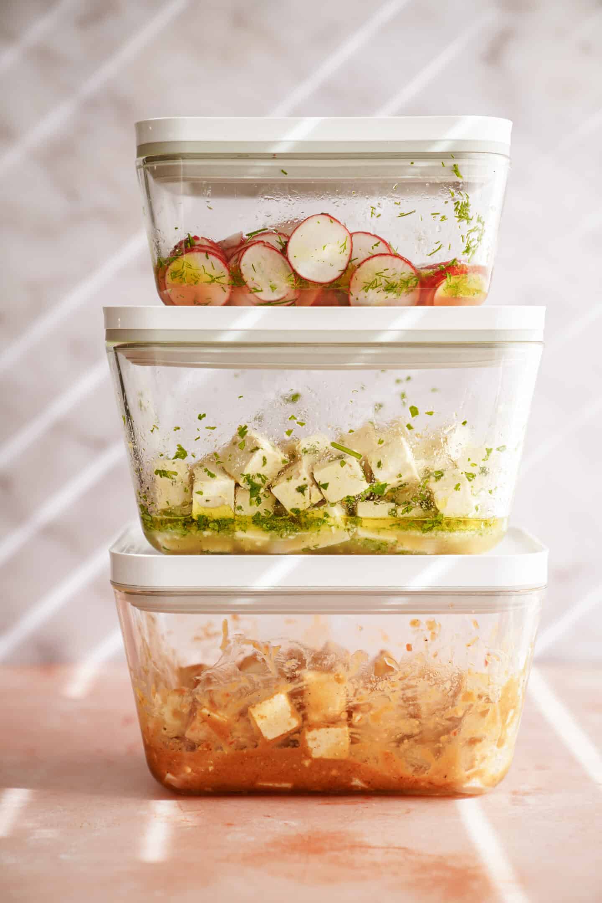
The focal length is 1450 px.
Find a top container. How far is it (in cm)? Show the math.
Pixel: (323, 209)
Edges: (144, 209), (499, 209)
Apparent span = 499 - 144 = 355 px
Physical span ≈ 16.2 cm
Depth = focal length · physical span / apparent span = 1450 · 16.2 / 355 = 66.2 cm
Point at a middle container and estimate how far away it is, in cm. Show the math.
Pixel: (325, 426)
Edges: (126, 426), (524, 426)
Apparent span = 524 - 126 = 398 px
Physical span ≈ 18.2 cm
Depth = focal length · physical span / apparent span = 1450 · 18.2 / 398 = 66.3 cm
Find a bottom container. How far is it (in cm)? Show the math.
Pixel: (327, 667)
Edges: (129, 667), (530, 664)
Apparent span = √((530 - 129)² + (667 - 664)²) = 401 px
Physical span ≈ 18.5 cm
Depth = focal length · physical span / apparent span = 1450 · 18.5 / 401 = 66.9 cm
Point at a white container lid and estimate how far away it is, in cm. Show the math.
Pixel: (323, 323)
Edges: (106, 323), (543, 320)
Apparent span = √((543 - 106)² + (323 - 320)²) = 437 px
Physical span ≈ 19.8 cm
Depth = focal length · physical span / apparent span = 1450 · 19.8 / 437 = 65.7 cm
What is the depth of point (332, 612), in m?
0.67
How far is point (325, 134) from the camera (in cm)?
65.6
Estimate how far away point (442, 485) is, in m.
0.66
